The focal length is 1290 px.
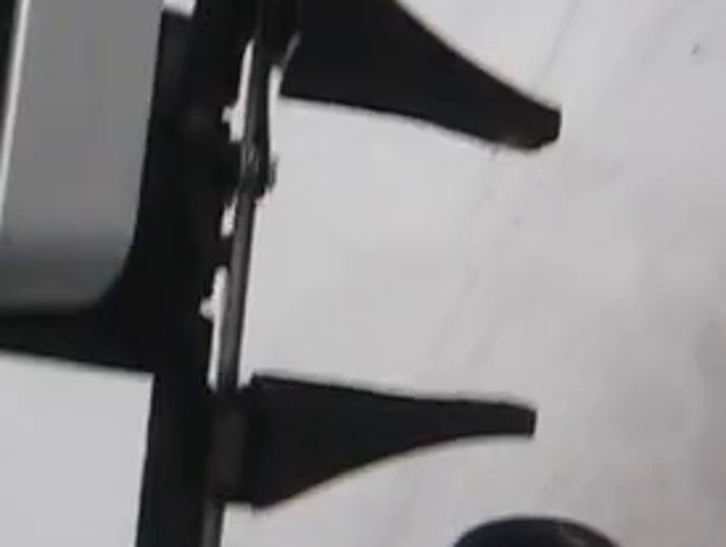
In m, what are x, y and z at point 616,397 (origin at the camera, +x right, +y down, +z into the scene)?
(0.079, 0.039, 0.404)

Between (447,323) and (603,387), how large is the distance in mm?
74

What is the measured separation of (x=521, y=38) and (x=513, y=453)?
17.0 centimetres

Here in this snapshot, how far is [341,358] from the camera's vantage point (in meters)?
0.491

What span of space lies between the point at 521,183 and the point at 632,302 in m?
0.075

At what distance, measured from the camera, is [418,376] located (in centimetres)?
46.3

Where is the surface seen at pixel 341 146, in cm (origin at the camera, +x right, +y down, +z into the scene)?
(-0.8, -5.1, 54.0)

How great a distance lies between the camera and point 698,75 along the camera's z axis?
1.439ft

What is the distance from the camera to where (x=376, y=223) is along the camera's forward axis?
510 millimetres

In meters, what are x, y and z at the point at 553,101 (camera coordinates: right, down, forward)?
(0.069, -0.063, 0.479)

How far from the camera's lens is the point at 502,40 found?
1.675 feet

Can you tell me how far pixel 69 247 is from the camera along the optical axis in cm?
19.3

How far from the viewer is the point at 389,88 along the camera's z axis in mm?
288

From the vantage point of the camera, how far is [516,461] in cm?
42.0

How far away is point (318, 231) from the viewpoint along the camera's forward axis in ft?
1.734

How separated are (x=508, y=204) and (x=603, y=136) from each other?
42 mm
